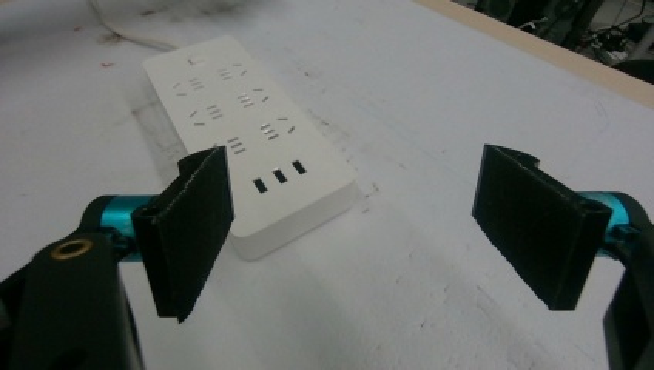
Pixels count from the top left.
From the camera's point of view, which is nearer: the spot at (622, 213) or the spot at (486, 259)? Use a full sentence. Of the spot at (622, 213) and the spot at (486, 259), the camera is closer to the spot at (622, 213).
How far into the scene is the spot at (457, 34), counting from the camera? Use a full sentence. In camera coordinates, the spot at (457, 34) has a depth of 38.2 cm.
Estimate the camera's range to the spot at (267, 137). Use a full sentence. From the lens, the spot at (267, 137) is about 23.4 cm away.
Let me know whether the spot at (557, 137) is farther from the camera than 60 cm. Nope.
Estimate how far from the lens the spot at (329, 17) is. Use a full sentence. Seen from the camera, the spot at (329, 17) lies at a depth of 40.7 cm.
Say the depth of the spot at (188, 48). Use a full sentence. Looking through the camera, the spot at (188, 48) is about 30.6 cm away.
